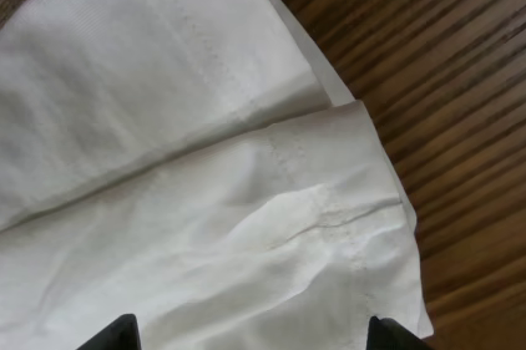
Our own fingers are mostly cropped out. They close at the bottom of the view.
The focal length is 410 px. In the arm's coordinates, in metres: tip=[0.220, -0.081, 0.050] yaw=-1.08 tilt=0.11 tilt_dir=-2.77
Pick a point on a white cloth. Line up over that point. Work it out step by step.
White cloth: at (234, 238)
Going straight down, the gripper lands at: (265, 204)
Gap right in the image ≈ -0.012 m
Gap up in the image ≈ -0.015 m
Image right, in the arm's axes = (cos(yaw), sin(yaw)) = (cos(-1.08), sin(-1.08)) = (0.471, -0.882)
Image up, in the arm's axes = (-sin(yaw), cos(yaw)) = (0.882, 0.471)
Move = gap right · image right + gap up · image up = -0.012 · (0.471, -0.882) + (-0.015) · (0.882, 0.471) = (-0.019, 0.004) m
New position = tip + move = (0.220, -0.081) + (-0.019, 0.004) = (0.201, -0.077) m
Length of the move = √((-0.019)² + 0.004²) = 0.019 m
Already lined up (within 0.02 m)? 0.019 < 0.02, so yes
